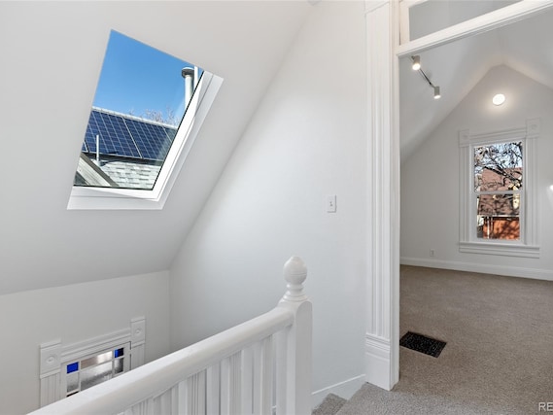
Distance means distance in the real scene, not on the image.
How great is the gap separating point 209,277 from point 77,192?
4.35 feet

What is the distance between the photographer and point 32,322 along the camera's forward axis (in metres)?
2.53

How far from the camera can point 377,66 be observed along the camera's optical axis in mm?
1685

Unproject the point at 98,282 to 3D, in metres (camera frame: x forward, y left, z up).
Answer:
(2.87, 1.65, -0.70)

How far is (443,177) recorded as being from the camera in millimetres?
4751

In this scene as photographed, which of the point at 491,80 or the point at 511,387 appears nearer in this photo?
the point at 511,387

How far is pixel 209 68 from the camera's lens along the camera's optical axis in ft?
6.80

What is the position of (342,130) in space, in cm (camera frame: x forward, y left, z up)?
(188, -42, 49)

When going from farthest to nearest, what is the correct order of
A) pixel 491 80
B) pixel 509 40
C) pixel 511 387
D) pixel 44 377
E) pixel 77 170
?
1. pixel 491 80
2. pixel 509 40
3. pixel 44 377
4. pixel 77 170
5. pixel 511 387

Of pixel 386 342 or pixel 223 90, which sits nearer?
pixel 386 342

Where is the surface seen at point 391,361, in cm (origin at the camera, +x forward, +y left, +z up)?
(165, -65, -86)

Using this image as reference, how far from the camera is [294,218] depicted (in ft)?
7.13

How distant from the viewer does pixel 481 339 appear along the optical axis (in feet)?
7.37

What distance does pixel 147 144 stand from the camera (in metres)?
2.41

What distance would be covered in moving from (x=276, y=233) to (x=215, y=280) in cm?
96

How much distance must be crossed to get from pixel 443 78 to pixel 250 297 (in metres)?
3.41

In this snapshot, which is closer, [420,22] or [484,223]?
[420,22]

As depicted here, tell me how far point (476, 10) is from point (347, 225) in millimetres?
1307

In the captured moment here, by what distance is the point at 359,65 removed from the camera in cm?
179

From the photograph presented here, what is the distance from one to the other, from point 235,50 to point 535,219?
176 inches

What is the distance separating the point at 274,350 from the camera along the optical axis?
3.58 ft

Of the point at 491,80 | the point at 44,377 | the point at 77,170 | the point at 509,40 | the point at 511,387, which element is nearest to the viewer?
the point at 511,387

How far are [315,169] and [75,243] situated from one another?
1.97 meters
